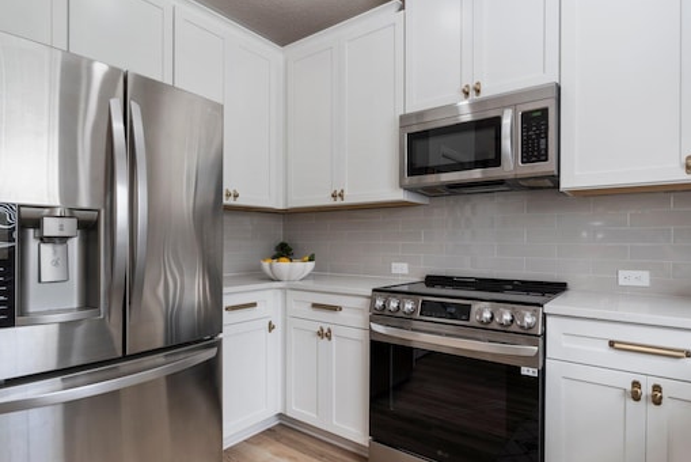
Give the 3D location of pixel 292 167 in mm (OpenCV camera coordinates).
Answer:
(-364, -424, 2773)

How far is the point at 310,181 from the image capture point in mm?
2684

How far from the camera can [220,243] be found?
1.85 m

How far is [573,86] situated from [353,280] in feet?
5.07

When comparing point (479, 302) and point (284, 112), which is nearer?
point (479, 302)

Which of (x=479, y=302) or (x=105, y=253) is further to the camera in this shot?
(x=479, y=302)

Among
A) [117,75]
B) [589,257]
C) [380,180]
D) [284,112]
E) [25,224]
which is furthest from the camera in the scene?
[284,112]

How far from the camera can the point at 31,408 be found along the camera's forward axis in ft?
4.00

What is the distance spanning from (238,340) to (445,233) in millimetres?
1373

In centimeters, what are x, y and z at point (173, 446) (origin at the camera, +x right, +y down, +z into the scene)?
(-72, 89, 161)

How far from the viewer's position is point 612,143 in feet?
5.50

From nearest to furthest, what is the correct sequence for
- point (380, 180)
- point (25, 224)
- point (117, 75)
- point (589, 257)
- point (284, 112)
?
point (25, 224) < point (117, 75) < point (589, 257) < point (380, 180) < point (284, 112)

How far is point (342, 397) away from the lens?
2197mm

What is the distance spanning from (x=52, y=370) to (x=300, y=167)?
1817 millimetres

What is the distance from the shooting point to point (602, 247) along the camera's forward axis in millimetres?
1972

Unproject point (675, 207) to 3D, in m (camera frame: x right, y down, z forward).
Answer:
(1.45, -0.10, 1.82)

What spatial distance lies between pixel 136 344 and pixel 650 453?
1885mm

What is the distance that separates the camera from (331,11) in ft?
8.44

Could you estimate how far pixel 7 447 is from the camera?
118 centimetres

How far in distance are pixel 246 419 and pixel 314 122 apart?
6.12ft

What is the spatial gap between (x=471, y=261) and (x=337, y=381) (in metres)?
1.03

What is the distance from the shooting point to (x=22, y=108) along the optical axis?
1.26 meters

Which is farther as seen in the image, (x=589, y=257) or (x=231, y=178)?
(x=231, y=178)
